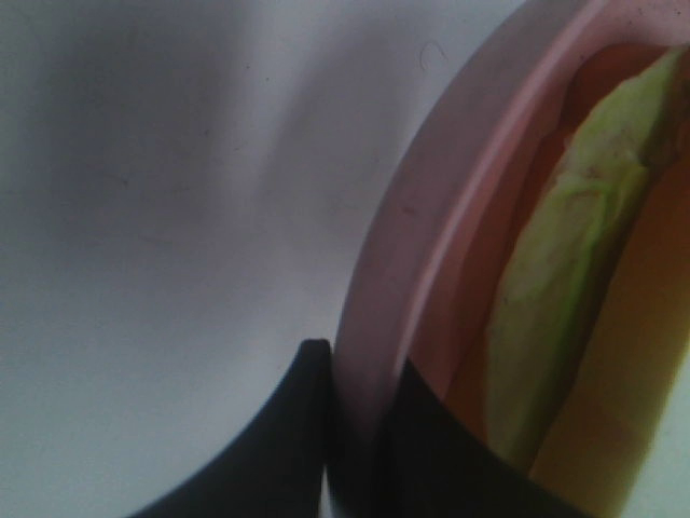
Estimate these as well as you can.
estimated depth of the point at (184, 171): 0.179 m
range to the point at (85, 232): 0.164 m
the point at (175, 438) depth from viewpoint: 0.199 m
the point at (256, 136) distance from lens: 0.193 m
camera distance the point at (679, 136) minus the point at (329, 396): 0.021 m
the point at (143, 438) observed depth: 0.191 m
